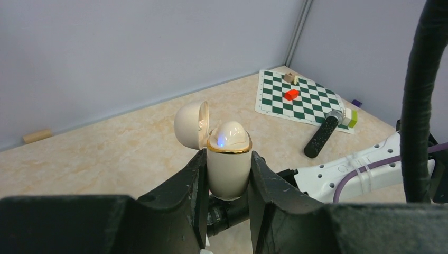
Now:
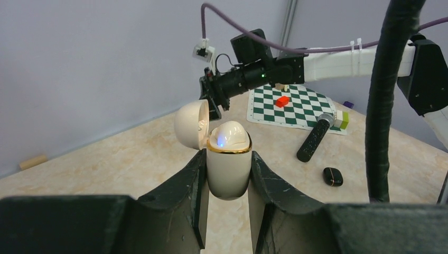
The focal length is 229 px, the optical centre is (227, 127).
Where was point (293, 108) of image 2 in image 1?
[302, 102]
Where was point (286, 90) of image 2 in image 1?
[295, 83]
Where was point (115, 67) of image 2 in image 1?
[126, 45]
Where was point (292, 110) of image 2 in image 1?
[301, 104]
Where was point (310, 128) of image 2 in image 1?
[319, 124]
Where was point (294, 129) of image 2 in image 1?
[301, 124]
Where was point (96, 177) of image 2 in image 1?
[102, 157]
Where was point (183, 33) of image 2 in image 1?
[197, 15]
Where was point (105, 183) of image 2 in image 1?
[110, 163]
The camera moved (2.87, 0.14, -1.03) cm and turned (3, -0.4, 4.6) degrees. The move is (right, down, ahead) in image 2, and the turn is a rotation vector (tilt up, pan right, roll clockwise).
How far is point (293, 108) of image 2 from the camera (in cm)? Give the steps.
In image 1: (302, 102)
Lens distortion: small
Without the rotation = (302, 102) rotated by (-3, 0.4, -4.6) degrees = (302, 108)
Disparity in x = 302 - 293 = 9 px, too small to triangulate
Depth ≈ 84.9 cm
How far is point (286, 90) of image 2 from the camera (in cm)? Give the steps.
In image 1: (295, 83)
Lens distortion: small
Without the rotation = (295, 83) rotated by (-3, 0.4, -4.6) degrees = (293, 90)
Disparity in x = 293 - 286 = 7 px, too small to triangulate
Depth ≈ 95.5 cm
